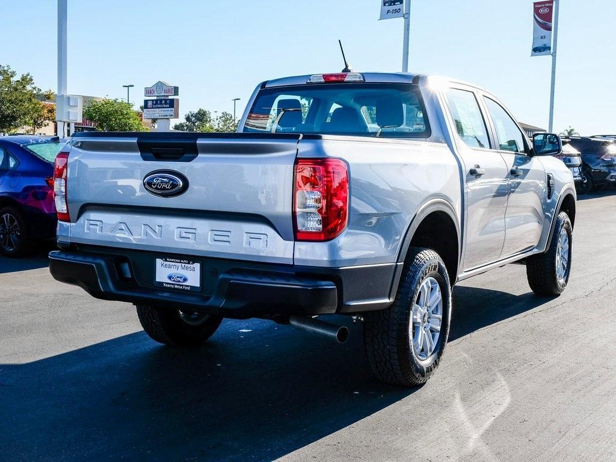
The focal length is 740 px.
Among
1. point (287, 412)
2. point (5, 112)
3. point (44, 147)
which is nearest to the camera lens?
point (287, 412)

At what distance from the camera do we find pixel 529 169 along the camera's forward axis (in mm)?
6344

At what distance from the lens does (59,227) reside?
4430 mm

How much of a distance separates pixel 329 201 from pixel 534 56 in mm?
30668

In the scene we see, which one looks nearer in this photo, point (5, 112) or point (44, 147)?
point (44, 147)

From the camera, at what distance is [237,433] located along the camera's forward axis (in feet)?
12.2

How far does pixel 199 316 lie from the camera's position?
5402 mm

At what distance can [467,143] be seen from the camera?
538 cm

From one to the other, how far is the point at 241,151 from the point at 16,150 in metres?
6.72

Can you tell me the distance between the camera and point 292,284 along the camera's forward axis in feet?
11.9

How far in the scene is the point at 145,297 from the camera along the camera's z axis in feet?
13.3

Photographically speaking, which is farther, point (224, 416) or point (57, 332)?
point (57, 332)

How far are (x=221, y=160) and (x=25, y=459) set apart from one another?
1702 millimetres

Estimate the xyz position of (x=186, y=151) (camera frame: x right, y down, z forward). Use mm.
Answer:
(-647, -422, 3934)

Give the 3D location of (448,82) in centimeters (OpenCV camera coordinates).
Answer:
(105, -111, 549)

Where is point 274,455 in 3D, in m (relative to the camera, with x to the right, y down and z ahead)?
(-0.16, 1.06, 3.48)

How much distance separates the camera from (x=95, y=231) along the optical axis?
4.25m

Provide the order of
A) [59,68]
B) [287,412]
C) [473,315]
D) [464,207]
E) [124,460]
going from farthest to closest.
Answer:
1. [59,68]
2. [473,315]
3. [464,207]
4. [287,412]
5. [124,460]

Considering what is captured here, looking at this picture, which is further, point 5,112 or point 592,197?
point 5,112

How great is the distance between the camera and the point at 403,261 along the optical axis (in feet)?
13.7

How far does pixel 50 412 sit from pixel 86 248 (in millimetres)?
950

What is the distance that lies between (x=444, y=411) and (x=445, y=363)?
960mm

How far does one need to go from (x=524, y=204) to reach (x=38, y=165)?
20.4 ft
